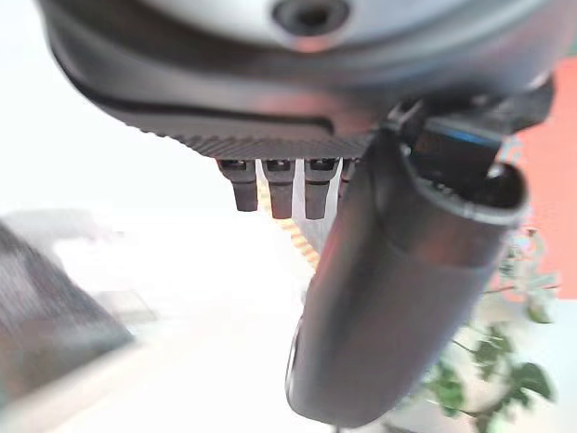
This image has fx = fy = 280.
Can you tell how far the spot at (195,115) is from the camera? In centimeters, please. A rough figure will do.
about 6 centimetres
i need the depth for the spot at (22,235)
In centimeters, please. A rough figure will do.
about 41 centimetres
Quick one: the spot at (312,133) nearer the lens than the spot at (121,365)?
yes
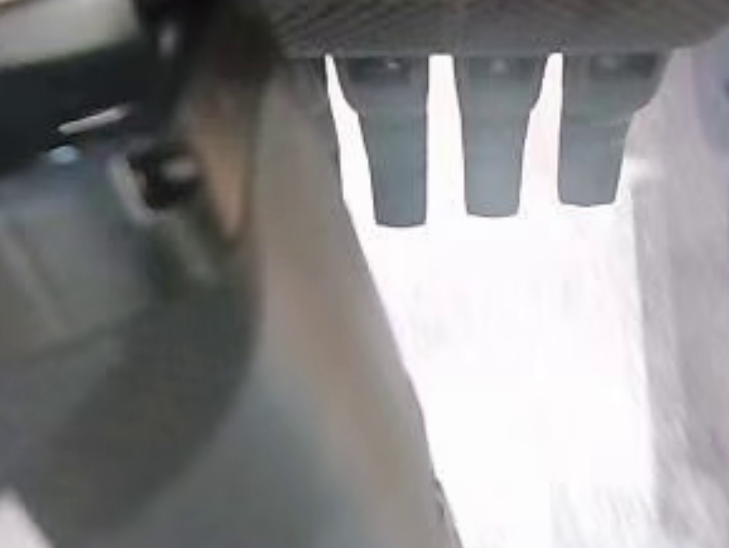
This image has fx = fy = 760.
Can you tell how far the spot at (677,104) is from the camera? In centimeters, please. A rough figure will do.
about 74 centimetres
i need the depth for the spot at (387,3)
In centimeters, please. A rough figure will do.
about 6 centimetres
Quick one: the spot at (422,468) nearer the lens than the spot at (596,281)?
yes
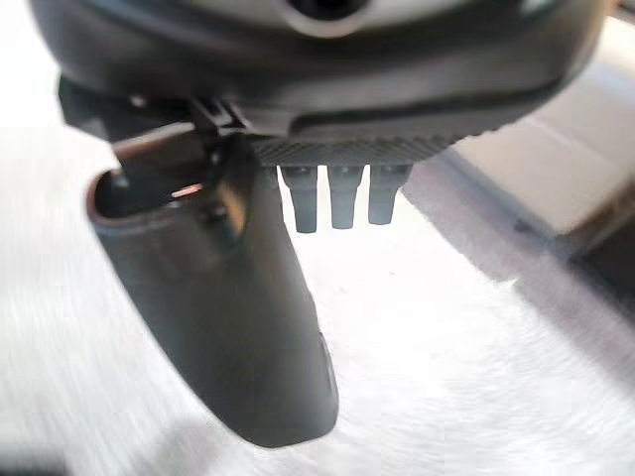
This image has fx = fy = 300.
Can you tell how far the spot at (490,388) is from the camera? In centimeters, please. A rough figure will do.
about 41 centimetres
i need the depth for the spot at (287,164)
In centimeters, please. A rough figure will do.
about 7 centimetres
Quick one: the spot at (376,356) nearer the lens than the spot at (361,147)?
no
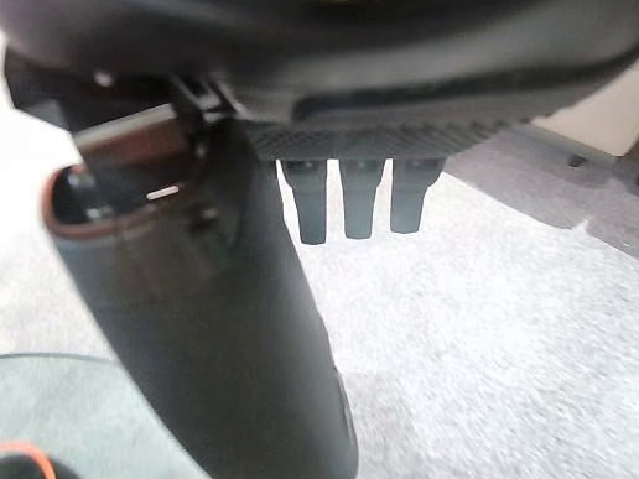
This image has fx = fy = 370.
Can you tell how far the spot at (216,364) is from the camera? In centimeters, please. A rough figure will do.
about 7 centimetres
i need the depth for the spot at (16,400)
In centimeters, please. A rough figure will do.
about 68 centimetres
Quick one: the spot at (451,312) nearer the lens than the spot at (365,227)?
no
